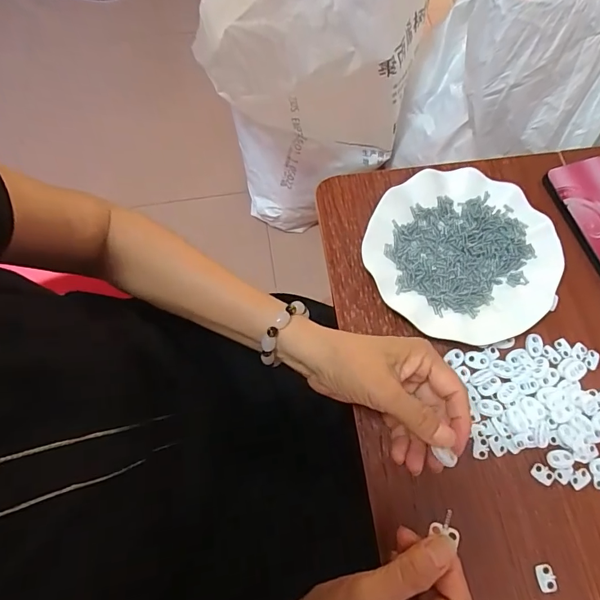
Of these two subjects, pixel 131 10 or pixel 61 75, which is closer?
pixel 131 10

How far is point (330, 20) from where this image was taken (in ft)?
1.932

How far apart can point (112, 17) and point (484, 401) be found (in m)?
1.551

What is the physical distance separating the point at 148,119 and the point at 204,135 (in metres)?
0.203

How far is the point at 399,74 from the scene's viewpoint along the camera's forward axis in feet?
2.248

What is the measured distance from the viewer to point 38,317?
238 mm

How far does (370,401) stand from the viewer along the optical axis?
0.271 m

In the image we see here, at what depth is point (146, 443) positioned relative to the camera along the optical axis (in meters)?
0.421

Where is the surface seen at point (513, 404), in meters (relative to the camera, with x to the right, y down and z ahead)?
(0.189, 0.092, 0.344)

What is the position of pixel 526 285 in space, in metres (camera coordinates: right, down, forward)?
(0.222, -0.014, 0.382)

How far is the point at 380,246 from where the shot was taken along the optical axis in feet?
1.302

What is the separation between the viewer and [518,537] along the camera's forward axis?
318 mm

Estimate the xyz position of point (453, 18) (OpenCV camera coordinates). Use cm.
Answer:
(28.0, -50.5, 73.3)

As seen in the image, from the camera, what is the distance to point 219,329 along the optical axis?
1.152ft

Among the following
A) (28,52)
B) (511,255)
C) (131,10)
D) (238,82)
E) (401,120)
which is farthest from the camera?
(28,52)

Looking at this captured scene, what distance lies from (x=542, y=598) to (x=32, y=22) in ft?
6.220

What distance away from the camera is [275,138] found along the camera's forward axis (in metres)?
0.856

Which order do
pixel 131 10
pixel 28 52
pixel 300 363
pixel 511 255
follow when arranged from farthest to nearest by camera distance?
pixel 28 52
pixel 131 10
pixel 511 255
pixel 300 363

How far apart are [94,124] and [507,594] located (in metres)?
1.905

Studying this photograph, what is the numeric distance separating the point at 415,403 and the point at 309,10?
1.820 ft

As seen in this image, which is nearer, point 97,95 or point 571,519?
point 571,519

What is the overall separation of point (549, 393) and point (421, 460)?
150mm

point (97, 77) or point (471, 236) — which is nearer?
point (471, 236)
